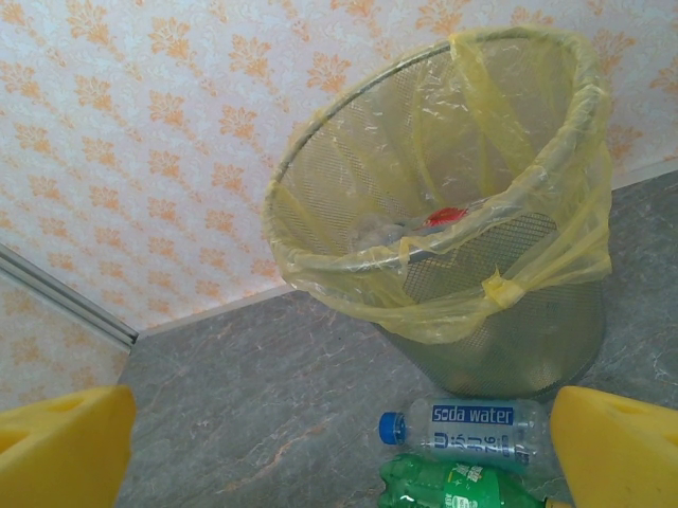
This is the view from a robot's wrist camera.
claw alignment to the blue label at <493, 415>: 5 inches to the right / 9 inches down
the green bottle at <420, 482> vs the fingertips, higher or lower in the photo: lower
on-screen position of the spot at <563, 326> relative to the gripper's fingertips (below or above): above
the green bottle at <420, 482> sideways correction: 3 inches to the right
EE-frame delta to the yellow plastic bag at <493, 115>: 6 inches to the right / 1 inch up / 13 inches forward
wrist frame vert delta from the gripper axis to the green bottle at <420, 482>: 11 inches down
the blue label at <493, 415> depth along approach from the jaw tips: 8 inches
